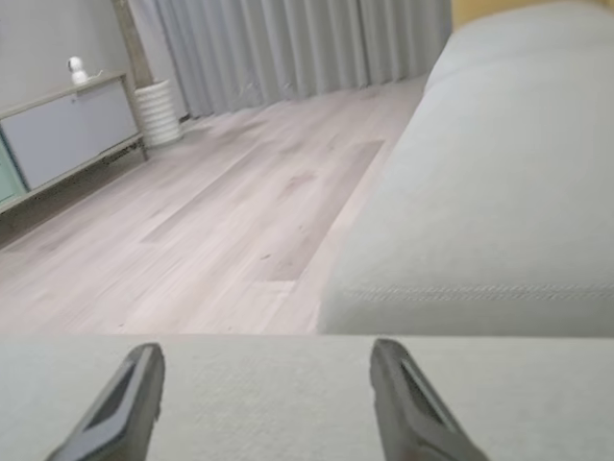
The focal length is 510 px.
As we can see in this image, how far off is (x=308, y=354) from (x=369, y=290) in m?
0.17

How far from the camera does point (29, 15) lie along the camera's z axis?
2760 mm

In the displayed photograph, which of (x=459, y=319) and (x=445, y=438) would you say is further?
(x=459, y=319)

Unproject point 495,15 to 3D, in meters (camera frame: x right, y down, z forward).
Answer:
(0.798, -0.905, 2.430)

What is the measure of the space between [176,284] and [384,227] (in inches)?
37.15

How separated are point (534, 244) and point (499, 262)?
0.127 feet

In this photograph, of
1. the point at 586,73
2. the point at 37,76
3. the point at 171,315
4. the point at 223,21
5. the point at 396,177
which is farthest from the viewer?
the point at 223,21

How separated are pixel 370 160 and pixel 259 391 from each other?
182.0cm

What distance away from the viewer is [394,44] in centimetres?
354.4

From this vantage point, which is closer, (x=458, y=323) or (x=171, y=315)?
(x=458, y=323)

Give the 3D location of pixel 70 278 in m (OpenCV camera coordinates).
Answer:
(-0.790, 0.157, 1.650)

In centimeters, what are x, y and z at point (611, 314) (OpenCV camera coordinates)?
(26.3, 7.4, 45.9)

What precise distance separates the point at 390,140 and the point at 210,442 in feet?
6.89

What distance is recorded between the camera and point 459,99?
1.10m

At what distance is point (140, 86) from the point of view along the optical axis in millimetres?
3329

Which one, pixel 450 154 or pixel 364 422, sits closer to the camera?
pixel 364 422

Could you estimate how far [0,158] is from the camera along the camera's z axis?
2.14 metres

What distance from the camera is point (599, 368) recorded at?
0.32 metres

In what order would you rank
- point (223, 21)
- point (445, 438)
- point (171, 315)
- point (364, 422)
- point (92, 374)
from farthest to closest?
point (223, 21)
point (171, 315)
point (92, 374)
point (364, 422)
point (445, 438)

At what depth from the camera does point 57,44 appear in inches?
115.05

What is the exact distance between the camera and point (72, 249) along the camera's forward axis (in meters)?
1.91

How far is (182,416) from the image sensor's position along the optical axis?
333mm

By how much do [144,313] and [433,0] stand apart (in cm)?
285.7
